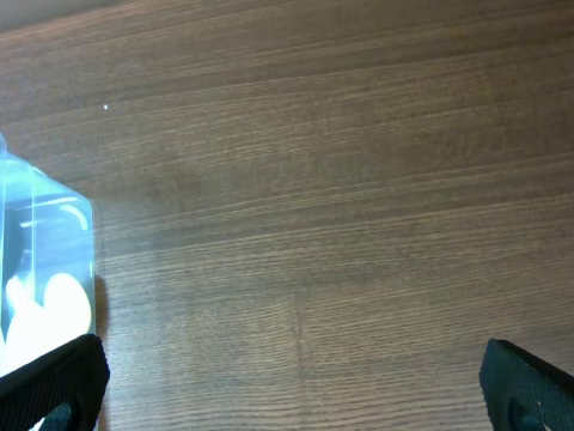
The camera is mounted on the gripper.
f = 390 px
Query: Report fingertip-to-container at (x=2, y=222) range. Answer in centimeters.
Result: 29.7 cm, roughly.
